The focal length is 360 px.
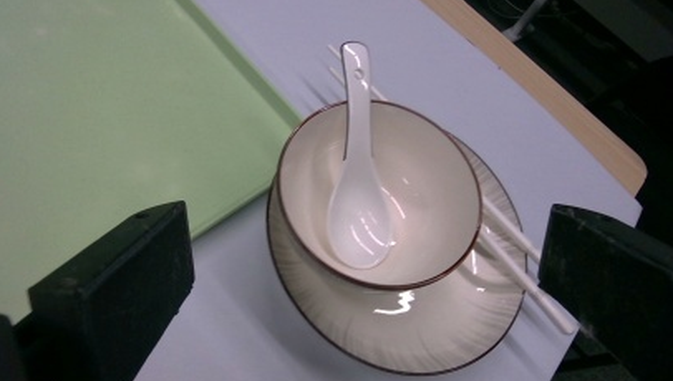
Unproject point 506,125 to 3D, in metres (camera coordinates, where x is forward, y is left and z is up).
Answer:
(0.353, -0.166, 0.064)

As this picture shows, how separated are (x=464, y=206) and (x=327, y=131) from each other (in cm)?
9.3

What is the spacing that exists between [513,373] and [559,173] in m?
0.20

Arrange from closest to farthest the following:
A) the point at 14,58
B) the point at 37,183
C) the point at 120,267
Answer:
the point at 120,267
the point at 37,183
the point at 14,58

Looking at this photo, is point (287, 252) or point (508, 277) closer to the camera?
point (287, 252)

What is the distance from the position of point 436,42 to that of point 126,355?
1.307 feet

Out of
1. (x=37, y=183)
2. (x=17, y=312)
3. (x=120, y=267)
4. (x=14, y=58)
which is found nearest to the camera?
(x=120, y=267)

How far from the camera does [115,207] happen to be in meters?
0.22

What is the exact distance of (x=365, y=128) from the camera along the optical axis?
21.6cm

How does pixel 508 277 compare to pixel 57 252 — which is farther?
pixel 508 277

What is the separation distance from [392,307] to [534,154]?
0.22m

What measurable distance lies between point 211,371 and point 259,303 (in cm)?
4.4

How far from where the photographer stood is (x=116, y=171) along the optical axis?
232 mm

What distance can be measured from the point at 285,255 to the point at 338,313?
4.5 centimetres

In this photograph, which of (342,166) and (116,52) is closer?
(342,166)

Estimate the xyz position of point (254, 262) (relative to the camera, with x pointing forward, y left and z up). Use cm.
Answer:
(23.2, 5.3, -4.6)

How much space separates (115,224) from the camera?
0.22m

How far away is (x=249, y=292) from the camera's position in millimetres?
223

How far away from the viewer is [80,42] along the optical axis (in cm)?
26.9

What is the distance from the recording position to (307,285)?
0.676 ft

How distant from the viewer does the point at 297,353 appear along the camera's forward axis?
21.4cm

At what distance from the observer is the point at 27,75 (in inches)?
9.68

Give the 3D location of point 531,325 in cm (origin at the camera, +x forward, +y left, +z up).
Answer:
(26.2, -14.2, -9.9)
